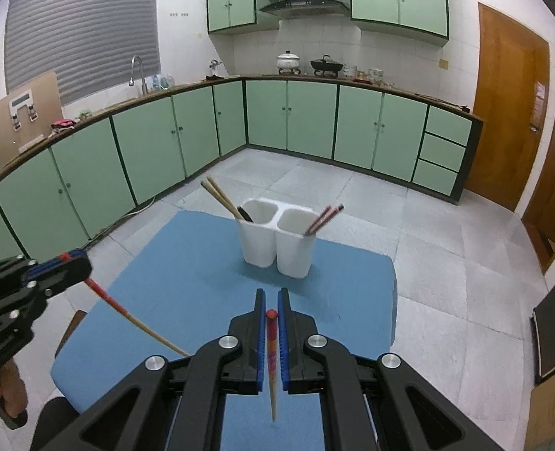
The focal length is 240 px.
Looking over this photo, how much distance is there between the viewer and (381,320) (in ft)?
1.275

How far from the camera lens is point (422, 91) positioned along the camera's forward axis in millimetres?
1690

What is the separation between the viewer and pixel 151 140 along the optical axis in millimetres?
1436

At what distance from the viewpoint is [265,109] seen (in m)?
2.125

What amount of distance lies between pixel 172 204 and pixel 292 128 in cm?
128.7

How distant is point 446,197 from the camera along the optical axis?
1669mm

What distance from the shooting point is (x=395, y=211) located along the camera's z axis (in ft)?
5.081

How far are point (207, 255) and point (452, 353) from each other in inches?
42.60

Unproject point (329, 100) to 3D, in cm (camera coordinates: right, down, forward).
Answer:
(44.1, -105.5, 178.2)

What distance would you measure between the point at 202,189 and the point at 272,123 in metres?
0.990

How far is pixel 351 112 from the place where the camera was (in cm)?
174.5

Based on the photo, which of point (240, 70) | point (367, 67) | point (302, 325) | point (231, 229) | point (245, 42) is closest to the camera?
point (302, 325)

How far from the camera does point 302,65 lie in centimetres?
215.0

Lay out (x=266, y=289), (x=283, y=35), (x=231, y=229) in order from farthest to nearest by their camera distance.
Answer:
(x=283, y=35) > (x=231, y=229) > (x=266, y=289)

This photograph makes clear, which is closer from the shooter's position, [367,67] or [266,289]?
[266,289]

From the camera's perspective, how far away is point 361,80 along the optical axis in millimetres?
1645

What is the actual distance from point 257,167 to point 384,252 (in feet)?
4.312

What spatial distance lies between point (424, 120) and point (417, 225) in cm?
83.2

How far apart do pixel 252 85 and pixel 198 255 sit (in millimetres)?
2083

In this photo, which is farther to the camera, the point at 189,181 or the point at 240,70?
the point at 240,70

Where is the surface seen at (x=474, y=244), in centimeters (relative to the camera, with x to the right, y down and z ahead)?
(141.3, 11.9, 127.1)

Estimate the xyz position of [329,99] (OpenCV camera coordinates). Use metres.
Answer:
(0.442, -1.057, 1.772)

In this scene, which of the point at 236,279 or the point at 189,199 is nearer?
the point at 236,279
